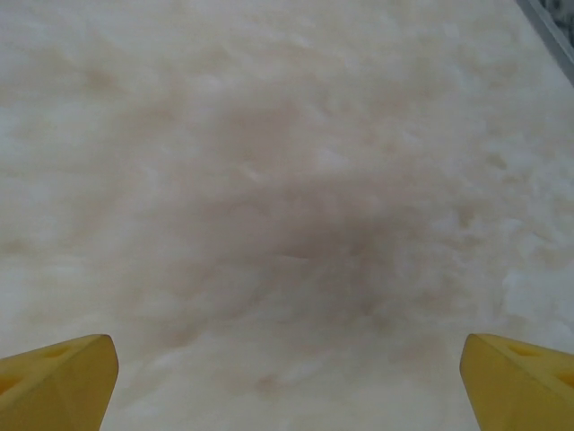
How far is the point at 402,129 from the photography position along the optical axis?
0.776 ft

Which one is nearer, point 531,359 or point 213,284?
point 531,359

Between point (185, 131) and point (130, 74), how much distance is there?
2.79 inches

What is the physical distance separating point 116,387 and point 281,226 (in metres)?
0.121

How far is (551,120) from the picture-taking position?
0.237 metres

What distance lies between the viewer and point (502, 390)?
78 millimetres

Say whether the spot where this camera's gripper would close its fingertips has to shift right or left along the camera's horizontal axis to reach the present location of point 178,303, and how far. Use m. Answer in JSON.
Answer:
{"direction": "left", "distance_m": 0.060}

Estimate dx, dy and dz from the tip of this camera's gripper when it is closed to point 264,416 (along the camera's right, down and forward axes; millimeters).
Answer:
(-12, 61, 78)

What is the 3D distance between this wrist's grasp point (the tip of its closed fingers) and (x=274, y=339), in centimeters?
9.7

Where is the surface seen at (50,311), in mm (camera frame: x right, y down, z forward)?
(-131, 51, 194)

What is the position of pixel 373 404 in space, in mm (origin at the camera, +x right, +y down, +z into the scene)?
(43, 91, 173)

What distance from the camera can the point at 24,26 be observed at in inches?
11.17

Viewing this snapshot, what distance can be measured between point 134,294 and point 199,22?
0.716 feet

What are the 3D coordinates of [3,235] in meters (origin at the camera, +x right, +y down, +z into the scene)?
(-0.173, 0.010, 0.212)

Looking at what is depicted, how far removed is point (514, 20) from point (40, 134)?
36.6 centimetres

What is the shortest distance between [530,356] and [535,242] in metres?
0.157

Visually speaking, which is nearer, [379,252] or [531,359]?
[531,359]

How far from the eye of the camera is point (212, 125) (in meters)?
0.241

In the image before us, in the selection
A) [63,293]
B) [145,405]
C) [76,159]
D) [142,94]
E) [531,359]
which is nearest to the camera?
[531,359]

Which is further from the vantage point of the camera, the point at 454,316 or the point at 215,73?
the point at 215,73

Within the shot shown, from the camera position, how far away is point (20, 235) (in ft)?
0.695

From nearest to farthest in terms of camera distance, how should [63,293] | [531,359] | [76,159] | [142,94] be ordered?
[531,359] → [63,293] → [76,159] → [142,94]

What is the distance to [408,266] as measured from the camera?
7.85 inches

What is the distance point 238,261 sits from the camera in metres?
0.203

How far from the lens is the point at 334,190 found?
0.720 feet

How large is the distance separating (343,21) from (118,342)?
275 millimetres

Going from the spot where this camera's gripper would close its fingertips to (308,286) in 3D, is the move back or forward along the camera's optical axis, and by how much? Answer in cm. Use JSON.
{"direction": "forward", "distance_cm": 10.3}
